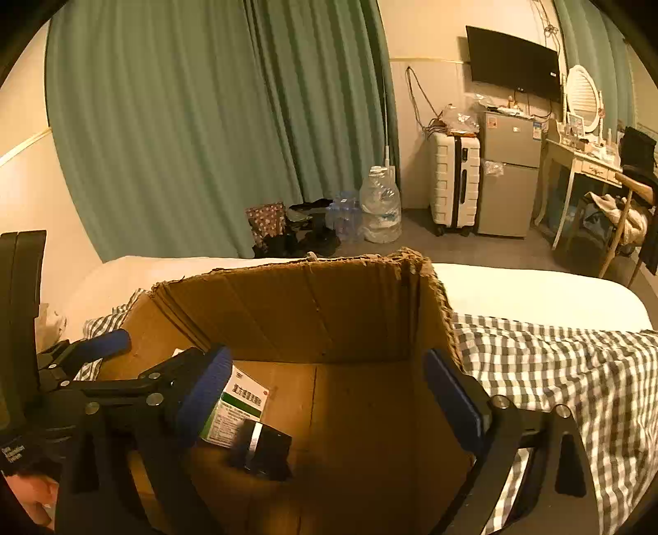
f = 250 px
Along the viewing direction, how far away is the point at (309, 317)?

0.230 m

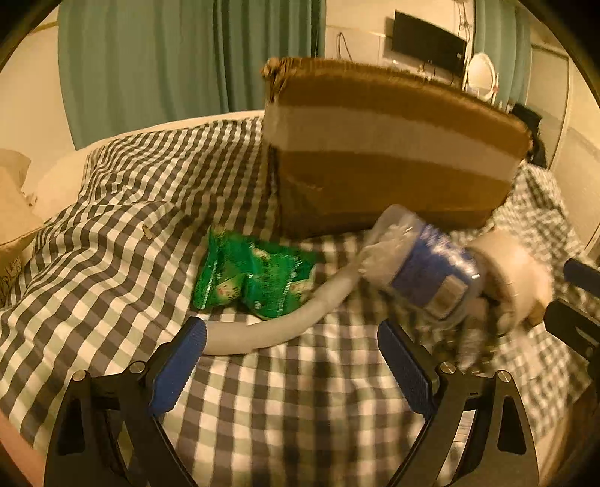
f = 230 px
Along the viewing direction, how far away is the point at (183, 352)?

0.081 m

